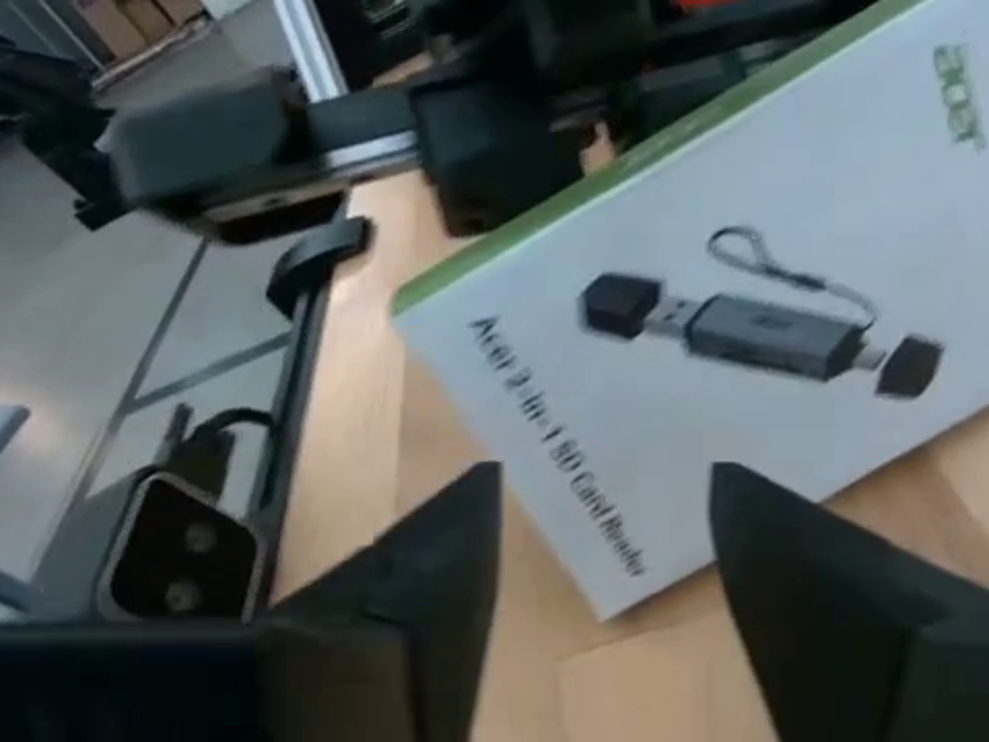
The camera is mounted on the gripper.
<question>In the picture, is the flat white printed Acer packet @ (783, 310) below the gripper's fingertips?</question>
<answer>No.</answer>
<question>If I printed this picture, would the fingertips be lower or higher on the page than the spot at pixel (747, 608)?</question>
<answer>Higher.</answer>
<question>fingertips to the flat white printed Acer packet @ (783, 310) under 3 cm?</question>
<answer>No.</answer>
